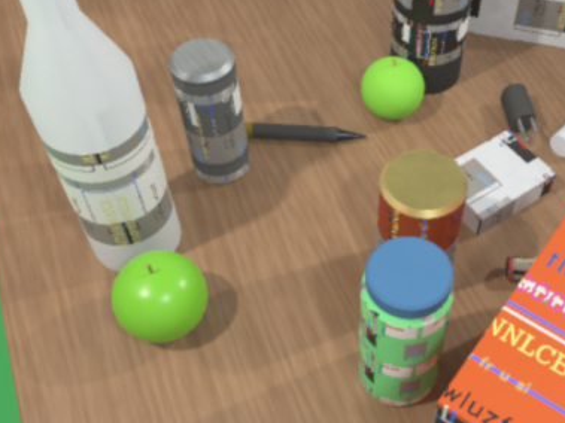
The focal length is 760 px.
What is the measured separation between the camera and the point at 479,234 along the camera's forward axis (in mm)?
664

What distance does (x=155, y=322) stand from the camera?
58.1 centimetres

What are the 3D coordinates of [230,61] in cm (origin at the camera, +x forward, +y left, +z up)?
(62.9, 4.1, 12.2)

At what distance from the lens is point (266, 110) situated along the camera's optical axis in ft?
2.557

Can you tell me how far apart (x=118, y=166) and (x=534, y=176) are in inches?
14.14

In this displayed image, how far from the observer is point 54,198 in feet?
2.380

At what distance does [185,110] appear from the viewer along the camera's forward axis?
2.145 feet

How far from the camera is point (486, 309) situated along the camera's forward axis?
0.620 metres

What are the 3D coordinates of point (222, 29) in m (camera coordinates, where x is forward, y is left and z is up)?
(0.862, 0.065, 0.203)

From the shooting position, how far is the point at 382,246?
19.29 inches

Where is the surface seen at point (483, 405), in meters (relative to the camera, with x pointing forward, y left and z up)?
(0.397, -0.107, -0.104)

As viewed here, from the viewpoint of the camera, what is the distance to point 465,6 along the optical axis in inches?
27.84

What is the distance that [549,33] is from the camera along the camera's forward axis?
802mm
